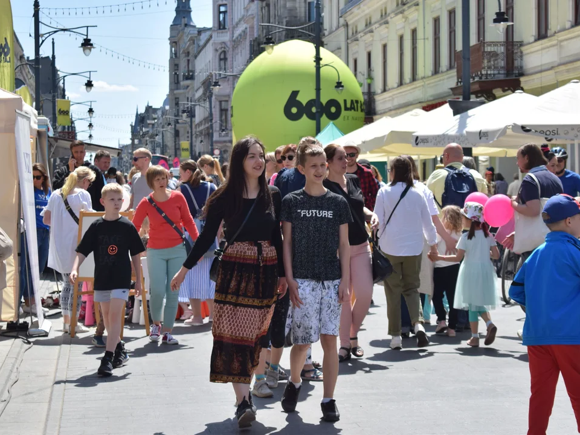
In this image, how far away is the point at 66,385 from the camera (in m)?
7.18

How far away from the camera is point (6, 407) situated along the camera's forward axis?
644 centimetres

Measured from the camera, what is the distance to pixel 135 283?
8332 mm

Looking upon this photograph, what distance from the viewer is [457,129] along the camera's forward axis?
42.1 ft

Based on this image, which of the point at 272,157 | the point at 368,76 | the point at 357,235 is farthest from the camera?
the point at 368,76

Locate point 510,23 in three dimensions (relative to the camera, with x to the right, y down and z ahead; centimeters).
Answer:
(440, -387, 1804)

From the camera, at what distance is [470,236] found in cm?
874

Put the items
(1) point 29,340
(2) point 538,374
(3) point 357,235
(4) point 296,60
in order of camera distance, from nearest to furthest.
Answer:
(2) point 538,374, (3) point 357,235, (1) point 29,340, (4) point 296,60

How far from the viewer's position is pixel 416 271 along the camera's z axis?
341 inches

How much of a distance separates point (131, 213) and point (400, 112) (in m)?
26.0

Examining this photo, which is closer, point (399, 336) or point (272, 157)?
point (399, 336)

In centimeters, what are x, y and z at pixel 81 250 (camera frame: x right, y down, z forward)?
(-183, 29, 788)

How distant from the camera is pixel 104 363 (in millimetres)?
7522

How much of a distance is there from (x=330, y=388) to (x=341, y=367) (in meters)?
1.84

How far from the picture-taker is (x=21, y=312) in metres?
10.9

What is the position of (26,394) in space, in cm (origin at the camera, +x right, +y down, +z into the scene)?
(-200, 135, 682)

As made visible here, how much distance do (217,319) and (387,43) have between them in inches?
1271

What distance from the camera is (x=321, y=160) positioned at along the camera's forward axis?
6.00m

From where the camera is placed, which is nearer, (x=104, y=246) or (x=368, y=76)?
(x=104, y=246)

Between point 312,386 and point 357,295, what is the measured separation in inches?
44.1

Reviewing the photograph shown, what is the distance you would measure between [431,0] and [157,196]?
24514 millimetres

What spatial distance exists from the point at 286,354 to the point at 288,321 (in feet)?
6.88

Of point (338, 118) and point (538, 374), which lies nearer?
point (538, 374)
